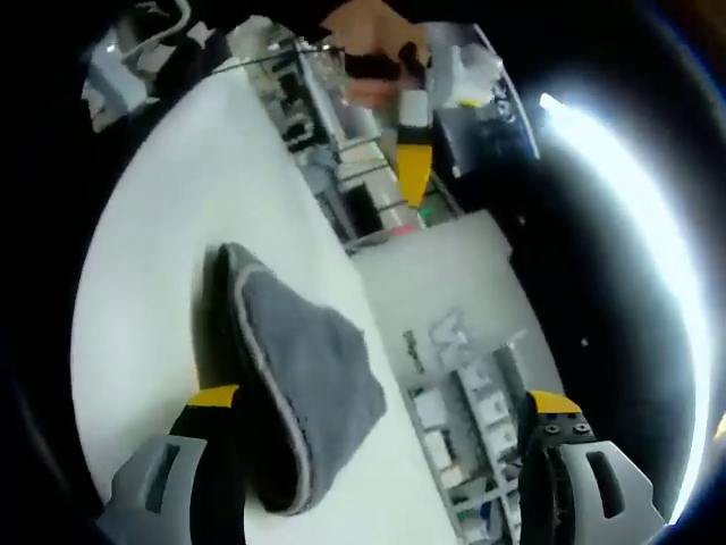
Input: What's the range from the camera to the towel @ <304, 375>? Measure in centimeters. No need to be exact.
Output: Estimated at 17 centimeters.
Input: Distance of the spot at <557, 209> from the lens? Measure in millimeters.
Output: The camera is 2151 millimeters from the spot at <557, 209>.
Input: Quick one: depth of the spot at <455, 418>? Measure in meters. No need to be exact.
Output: Roughly 2.56 meters.
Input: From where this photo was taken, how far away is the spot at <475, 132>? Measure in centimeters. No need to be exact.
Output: 60 centimeters from the camera.
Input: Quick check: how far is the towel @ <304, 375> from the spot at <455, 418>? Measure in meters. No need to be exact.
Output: 3.06 meters or so.
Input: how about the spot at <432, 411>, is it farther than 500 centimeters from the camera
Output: no
